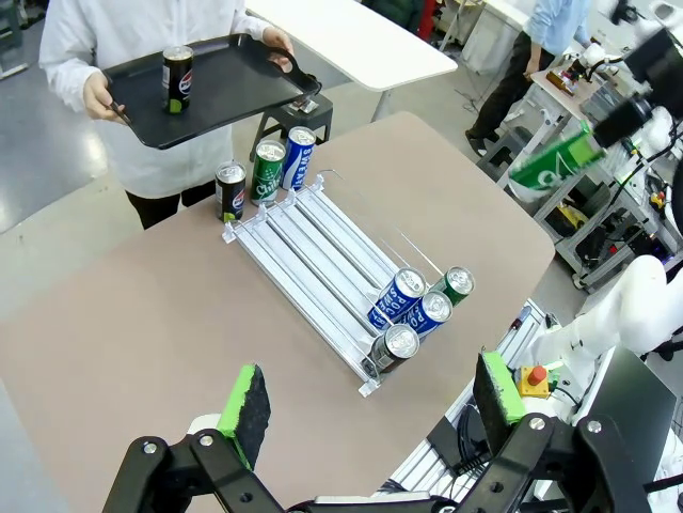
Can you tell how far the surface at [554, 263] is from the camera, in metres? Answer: about 2.339 m
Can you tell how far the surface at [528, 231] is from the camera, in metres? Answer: about 0.955 m
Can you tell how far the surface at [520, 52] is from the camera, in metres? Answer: about 1.939 m
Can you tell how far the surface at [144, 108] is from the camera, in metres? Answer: about 0.545 m
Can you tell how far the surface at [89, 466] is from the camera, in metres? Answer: about 0.423 m
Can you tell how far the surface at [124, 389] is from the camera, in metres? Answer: about 0.501 m
